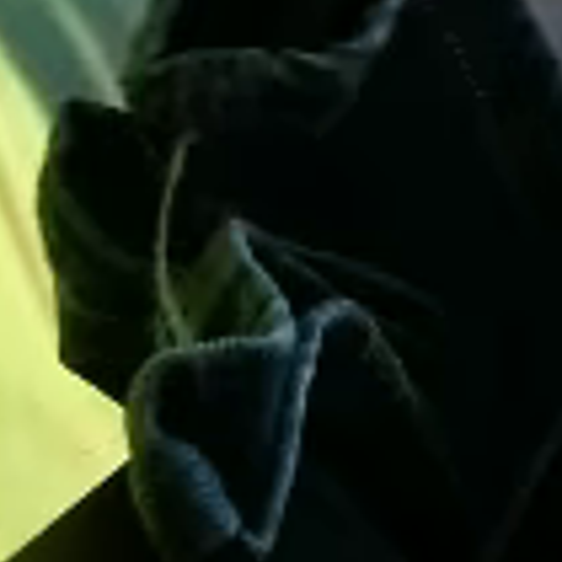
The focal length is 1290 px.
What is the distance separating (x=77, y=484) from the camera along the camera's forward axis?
29.1 centimetres

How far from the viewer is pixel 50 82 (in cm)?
25.7

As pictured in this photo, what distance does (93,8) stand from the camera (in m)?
0.26

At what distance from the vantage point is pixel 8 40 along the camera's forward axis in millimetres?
247

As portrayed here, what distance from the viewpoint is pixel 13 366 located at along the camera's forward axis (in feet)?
0.89

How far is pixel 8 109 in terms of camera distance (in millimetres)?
251

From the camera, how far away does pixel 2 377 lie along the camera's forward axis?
0.882 ft
